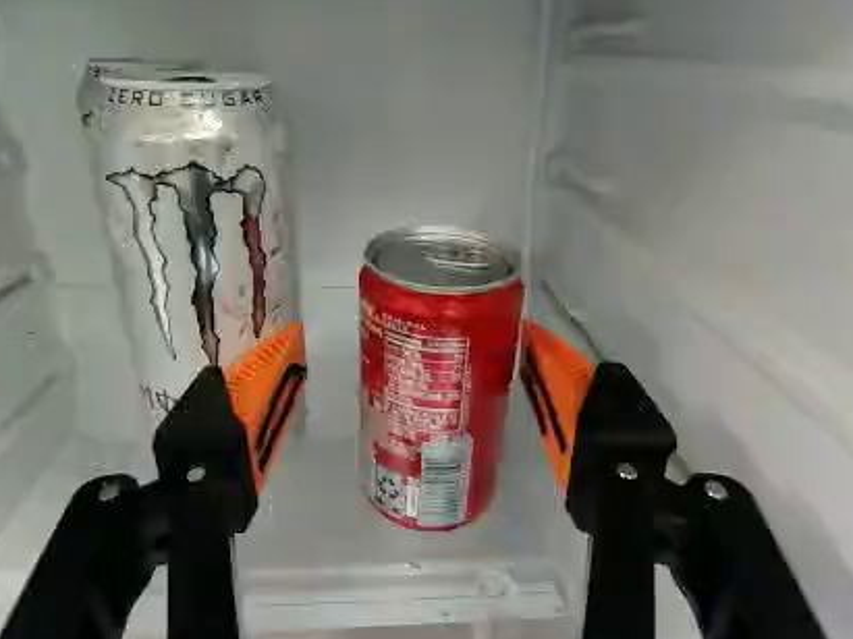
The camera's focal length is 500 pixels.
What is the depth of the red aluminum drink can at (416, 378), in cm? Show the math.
Real size ~ 4.9 cm
Edges: (362, 378), (509, 378)
Size in pixels = 509 - 362 = 147 px
Distance = focal length * real size / size in pixels = 500 * 4.9 / 147 = 16.7 cm
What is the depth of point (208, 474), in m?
0.118
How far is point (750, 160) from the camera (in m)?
0.178
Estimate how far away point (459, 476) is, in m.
0.170
